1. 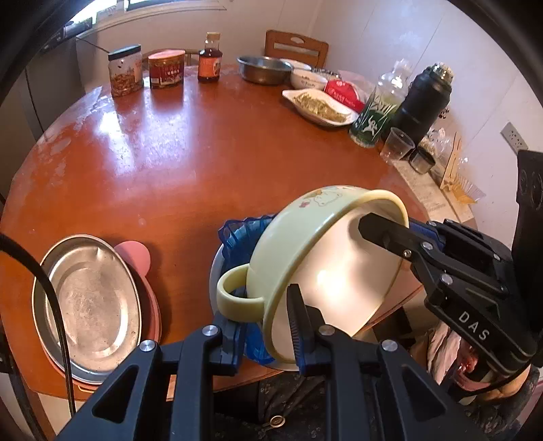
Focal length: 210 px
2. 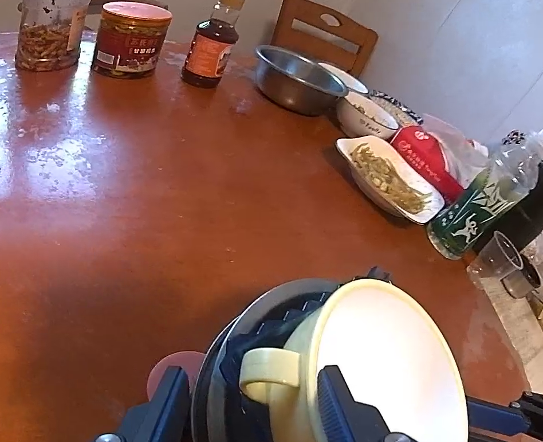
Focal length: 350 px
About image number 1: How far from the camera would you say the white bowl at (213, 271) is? I'd say 6.5 inches.
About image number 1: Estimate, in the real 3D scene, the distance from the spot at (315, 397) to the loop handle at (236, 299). The distance is about 13.2 inches.
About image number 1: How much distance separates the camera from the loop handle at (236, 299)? Approximately 3.2 inches.
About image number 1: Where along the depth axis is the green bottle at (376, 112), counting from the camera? Depth: 12.9 inches.
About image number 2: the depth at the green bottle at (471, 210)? Roughly 16.4 inches from the viewpoint.
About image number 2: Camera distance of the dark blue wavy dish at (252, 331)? Around 6.2 inches.
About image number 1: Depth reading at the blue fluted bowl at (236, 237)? About 6.3 inches.
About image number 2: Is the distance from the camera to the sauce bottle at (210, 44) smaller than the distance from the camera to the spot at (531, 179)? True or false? false
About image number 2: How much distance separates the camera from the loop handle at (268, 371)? Roughly 4.5 inches.
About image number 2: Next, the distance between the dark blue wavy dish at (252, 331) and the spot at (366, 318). My estimate is 2.1 inches.
